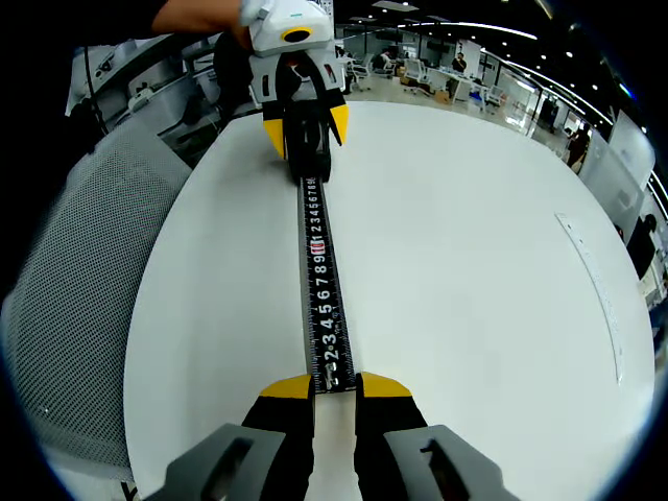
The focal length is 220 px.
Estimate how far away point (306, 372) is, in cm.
12.5
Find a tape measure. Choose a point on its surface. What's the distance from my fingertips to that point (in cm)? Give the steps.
Where the fingertips would meet: pixel (343, 366), depth ≈ 12.5 cm
Tape measure: pixel (332, 371), depth ≈ 11.0 cm
Ahead = object depth - fingertip depth = 11.0 - 12.5 = -1.5 cm
Right of the fingertips ≈ -0.7 cm
Down from the fingertips ≈ -0.5 cm
Total distance = sqrt(ahead^2 + right^2 + down^2) = sqrt((-1.5)^2 + (-0.7)^2 + (-0.5)^2) = 1.7 cm
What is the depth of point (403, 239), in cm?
17.8
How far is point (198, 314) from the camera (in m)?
0.148
